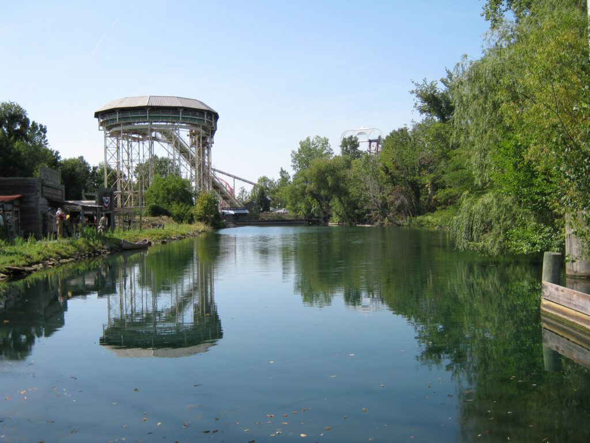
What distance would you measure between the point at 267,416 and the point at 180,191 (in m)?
62.2

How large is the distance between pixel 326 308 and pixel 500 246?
9987 mm

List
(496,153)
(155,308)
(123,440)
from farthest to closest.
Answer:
(496,153), (155,308), (123,440)

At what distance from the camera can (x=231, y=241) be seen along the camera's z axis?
144 feet

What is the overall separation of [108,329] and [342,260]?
15.6m

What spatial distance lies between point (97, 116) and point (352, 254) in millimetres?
55902

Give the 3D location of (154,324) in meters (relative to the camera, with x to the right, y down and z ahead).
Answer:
(-3.16, 2.32, 11.74)

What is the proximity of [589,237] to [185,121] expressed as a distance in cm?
6478

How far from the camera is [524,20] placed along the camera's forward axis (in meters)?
19.8

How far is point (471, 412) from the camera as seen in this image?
6492mm

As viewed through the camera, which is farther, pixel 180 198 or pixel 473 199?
pixel 180 198

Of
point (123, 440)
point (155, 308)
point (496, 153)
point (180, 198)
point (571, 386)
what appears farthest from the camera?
point (180, 198)

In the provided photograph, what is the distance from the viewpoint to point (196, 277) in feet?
65.8

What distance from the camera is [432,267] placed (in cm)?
2161

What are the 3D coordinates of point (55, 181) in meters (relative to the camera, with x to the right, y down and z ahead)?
(-13.94, -2.30, 30.36)

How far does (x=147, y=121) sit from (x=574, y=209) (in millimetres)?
63939

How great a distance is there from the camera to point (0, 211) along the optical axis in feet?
77.7

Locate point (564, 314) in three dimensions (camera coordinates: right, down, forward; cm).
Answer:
(556, 191, 1074)

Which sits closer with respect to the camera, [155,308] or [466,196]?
[155,308]

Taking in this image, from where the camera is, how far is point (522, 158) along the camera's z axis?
647 inches

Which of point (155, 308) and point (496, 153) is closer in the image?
point (155, 308)

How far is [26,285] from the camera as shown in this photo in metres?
17.5

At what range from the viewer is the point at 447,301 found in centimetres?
1388
